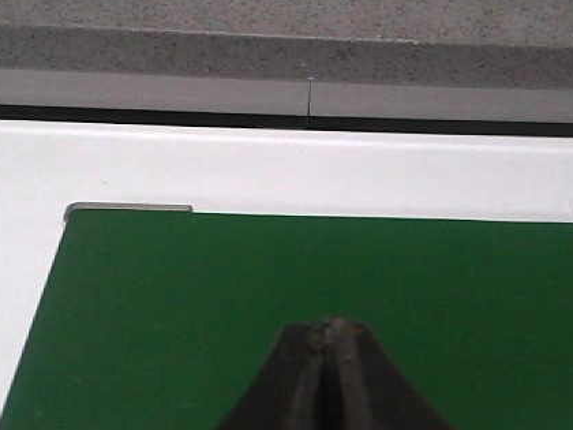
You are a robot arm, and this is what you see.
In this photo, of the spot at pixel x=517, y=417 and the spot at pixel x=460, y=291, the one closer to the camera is the spot at pixel x=517, y=417.
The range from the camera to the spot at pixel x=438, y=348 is 14.3 inches.
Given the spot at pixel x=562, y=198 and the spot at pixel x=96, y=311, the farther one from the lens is the spot at pixel x=562, y=198.
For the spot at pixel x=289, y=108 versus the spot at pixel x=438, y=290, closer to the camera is the spot at pixel x=438, y=290.
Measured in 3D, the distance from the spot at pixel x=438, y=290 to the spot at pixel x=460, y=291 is 0.5 inches.
